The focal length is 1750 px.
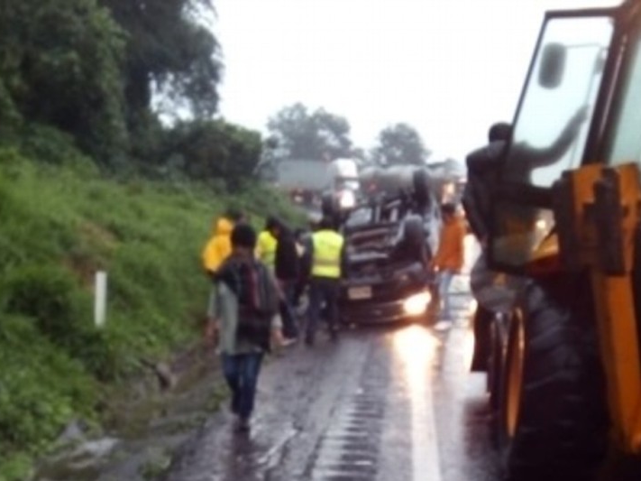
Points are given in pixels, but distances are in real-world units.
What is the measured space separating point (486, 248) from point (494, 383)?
270 cm

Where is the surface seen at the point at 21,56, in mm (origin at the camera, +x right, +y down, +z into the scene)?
(-5169, -3176, 30196)

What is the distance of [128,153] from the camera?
41.1m

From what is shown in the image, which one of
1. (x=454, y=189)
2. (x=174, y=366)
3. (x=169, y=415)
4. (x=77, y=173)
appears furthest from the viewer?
(x=454, y=189)

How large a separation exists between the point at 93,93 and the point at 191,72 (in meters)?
12.7

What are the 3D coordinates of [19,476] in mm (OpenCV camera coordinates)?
(-2251, 1766, 13068)

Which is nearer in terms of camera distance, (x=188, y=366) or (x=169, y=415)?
(x=169, y=415)

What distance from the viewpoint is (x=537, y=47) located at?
33.5 feet

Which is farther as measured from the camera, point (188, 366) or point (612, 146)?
point (188, 366)

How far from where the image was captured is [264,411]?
16060 millimetres

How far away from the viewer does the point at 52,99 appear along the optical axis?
35.6 metres

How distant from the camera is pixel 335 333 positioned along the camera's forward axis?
23.4 m

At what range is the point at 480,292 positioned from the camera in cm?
1406

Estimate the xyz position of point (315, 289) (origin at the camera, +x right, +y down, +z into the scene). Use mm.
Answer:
(-58, 631, 22672)

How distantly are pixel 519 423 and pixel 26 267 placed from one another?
407 inches

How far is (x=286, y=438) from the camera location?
47.2ft

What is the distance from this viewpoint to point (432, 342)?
73.1ft

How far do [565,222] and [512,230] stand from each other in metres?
2.28

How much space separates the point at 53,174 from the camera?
96.1 ft

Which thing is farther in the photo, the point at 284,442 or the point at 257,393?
the point at 257,393

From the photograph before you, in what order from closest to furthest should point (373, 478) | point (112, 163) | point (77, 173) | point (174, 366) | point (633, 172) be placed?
1. point (633, 172)
2. point (373, 478)
3. point (174, 366)
4. point (77, 173)
5. point (112, 163)

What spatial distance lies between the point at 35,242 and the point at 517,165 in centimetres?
1112

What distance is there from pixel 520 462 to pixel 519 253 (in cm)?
171
